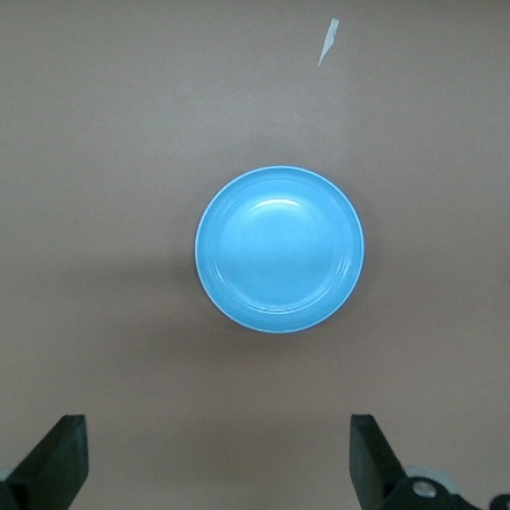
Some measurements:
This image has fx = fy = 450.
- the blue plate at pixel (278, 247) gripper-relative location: 1.8 inches right, 1.5 inches up, 14.9 inches forward.
